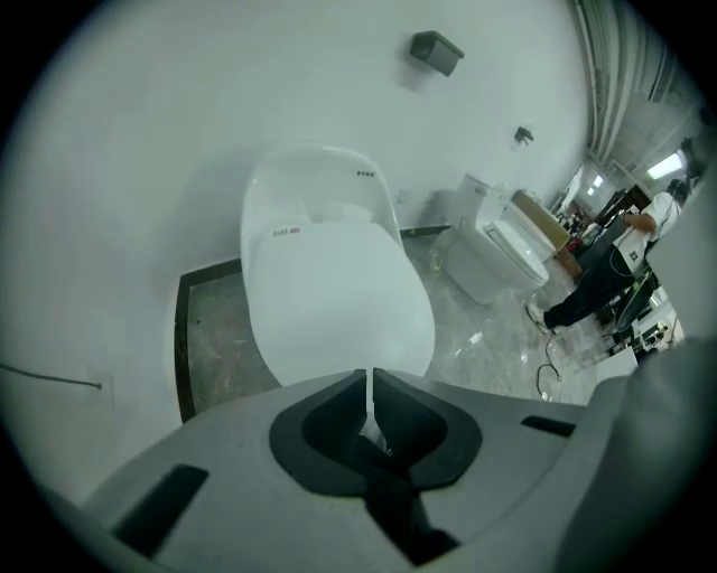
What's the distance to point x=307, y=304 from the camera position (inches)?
approximately 11.8 inches
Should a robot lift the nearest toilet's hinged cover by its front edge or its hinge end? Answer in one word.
Front
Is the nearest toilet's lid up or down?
The nearest toilet's lid is down.
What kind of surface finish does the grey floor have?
The grey floor has a shiny finish that reflects light.
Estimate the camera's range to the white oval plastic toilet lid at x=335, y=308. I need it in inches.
approximately 12.3 inches
